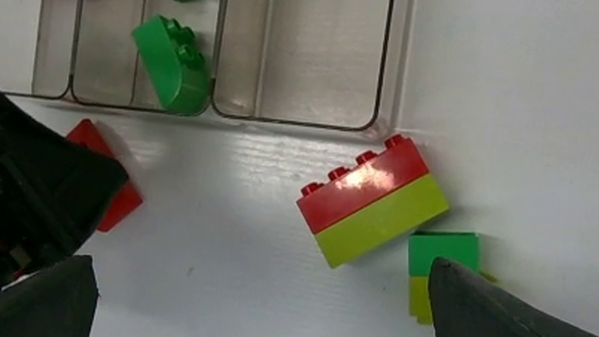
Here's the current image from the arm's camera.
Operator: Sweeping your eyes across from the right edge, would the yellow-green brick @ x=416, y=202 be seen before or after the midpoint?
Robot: Before
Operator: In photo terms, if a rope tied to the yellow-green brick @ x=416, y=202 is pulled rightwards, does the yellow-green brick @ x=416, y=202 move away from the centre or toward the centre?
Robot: Away from the centre
